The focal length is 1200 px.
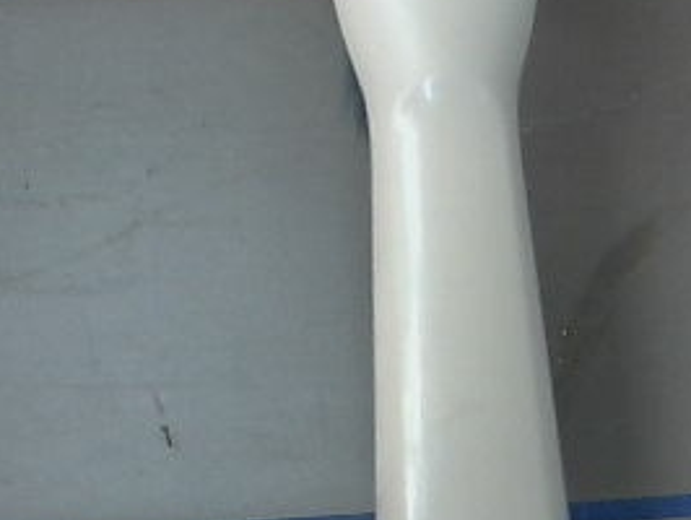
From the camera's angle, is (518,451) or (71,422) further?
(71,422)

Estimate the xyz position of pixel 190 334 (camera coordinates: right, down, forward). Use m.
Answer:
(-0.064, 0.030, 0.502)

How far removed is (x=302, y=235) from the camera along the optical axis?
0.494m

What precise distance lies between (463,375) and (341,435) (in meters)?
0.364

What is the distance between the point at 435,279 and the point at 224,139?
0.338m

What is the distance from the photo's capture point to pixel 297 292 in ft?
1.638

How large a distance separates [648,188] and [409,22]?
0.343 m

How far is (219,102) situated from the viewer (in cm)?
48.3

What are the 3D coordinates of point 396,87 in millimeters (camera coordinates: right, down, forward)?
(7, -24, 169)

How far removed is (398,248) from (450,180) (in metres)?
0.012

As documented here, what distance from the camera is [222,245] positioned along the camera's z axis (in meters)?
0.495

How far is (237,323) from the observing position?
1.646 ft

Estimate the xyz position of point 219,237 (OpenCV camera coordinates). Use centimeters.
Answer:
(-5.1, -0.9, 49.4)

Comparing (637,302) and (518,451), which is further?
(637,302)

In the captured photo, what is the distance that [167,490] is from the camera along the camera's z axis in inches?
20.28

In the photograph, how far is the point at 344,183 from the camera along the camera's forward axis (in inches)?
19.31

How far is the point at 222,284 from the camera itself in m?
0.498

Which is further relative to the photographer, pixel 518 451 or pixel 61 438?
pixel 61 438

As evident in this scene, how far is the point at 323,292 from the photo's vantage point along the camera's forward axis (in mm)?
499

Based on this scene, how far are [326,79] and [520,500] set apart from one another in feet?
1.151

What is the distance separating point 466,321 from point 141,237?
1.161 ft
